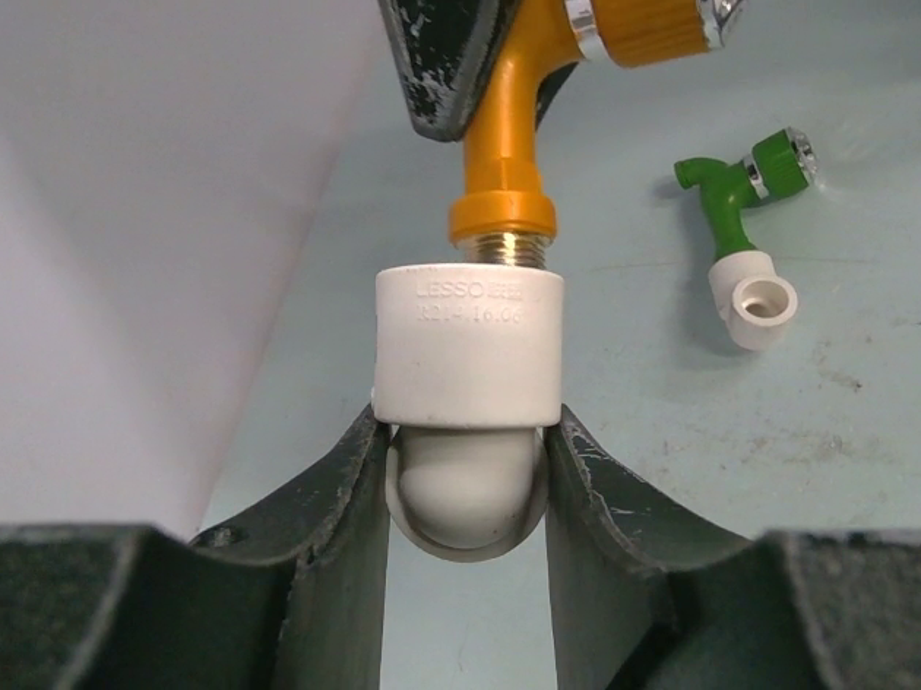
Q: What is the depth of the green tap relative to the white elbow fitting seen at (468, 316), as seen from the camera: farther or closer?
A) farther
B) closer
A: A) farther
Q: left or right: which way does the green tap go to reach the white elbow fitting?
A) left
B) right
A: A) left
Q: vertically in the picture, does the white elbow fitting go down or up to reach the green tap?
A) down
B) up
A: B) up
